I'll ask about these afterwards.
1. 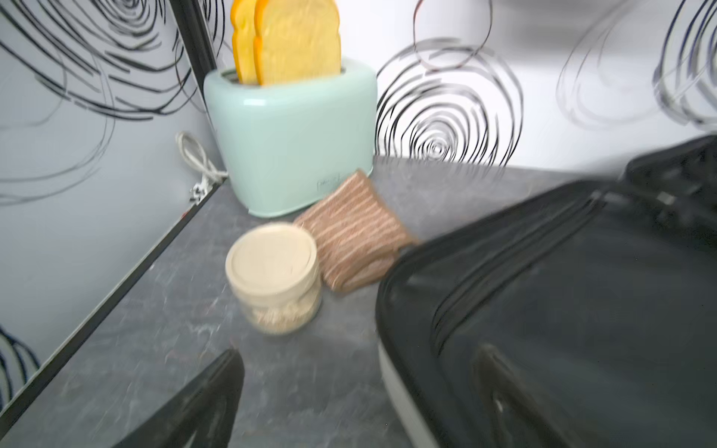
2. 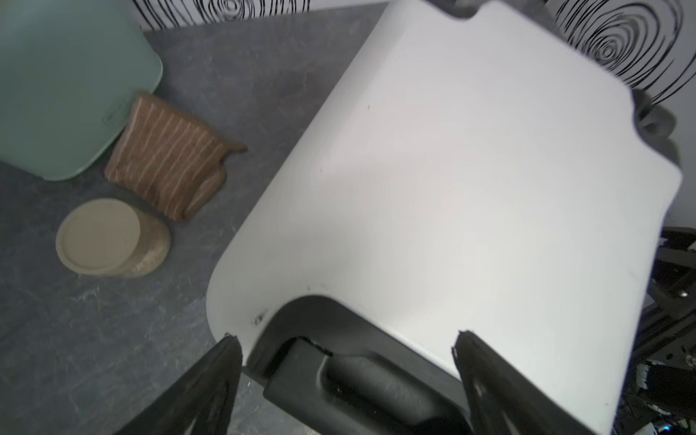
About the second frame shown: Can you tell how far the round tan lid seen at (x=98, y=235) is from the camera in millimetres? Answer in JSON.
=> {"answer_mm": 264}
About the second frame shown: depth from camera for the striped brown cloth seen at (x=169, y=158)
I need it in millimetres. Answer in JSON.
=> {"answer_mm": 343}
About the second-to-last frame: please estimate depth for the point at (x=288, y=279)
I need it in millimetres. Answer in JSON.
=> {"answer_mm": 210}
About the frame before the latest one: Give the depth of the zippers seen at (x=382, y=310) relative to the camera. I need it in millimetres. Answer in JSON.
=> {"answer_mm": 169}
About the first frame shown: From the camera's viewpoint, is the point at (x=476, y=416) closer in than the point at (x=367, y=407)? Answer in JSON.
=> {"answer": true}
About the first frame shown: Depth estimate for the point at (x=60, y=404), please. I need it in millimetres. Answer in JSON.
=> {"answer_mm": 200}
